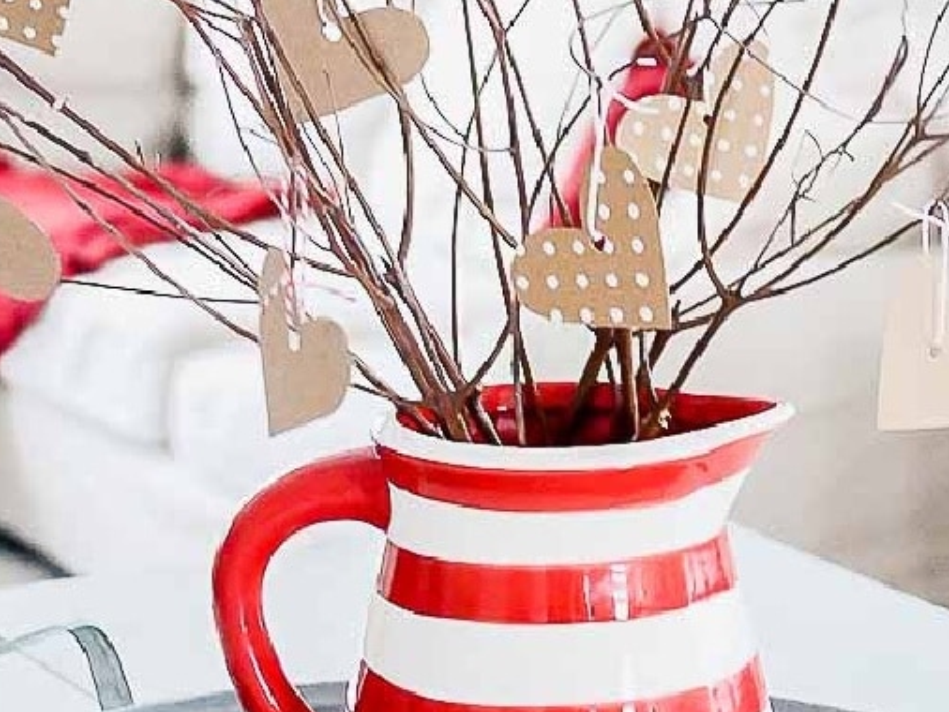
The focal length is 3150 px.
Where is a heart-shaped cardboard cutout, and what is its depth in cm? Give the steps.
Location: (302, 364)
Opposite edges: (272, 250), (312, 420)
Size in the image = √((312 - 272)² + (420 - 250)²) = 175 px
Actual size ≈ 5.4 cm
Depth = focal length × actual size / size in the image = 3150 × 5.4 / 175 = 97.2 cm
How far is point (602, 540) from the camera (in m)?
1.029
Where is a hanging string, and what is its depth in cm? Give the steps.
Location: (942, 281)
Opposite edges: (934, 201), (938, 355)
Size in the image = √((938 - 934)² + (355 - 201)²) = 154 px
Actual size ≈ 5.1 cm
Depth = focal length × actual size / size in the image = 3150 × 5.1 / 154 = 104.3 cm
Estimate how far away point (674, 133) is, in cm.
104.0
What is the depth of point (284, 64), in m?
0.950
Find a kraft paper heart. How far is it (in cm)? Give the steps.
Location: (604, 268)
Opposite edges: (565, 321), (646, 180)
Size in the image = √((646 - 565)² + (321 - 180)²) = 163 px
Actual size ≈ 4.9 cm
Depth = focal length × actual size / size in the image = 3150 × 4.9 / 163 = 94.7 cm
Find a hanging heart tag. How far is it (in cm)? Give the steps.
Location: (933, 347)
Opposite edges: (927, 208), (936, 430)
Size in the image = √((936 - 927)² + (430 - 208)²) = 222 px
Actual size ≈ 7.4 cm
Depth = focal length × actual size / size in the image = 3150 × 7.4 / 222 = 105.0 cm
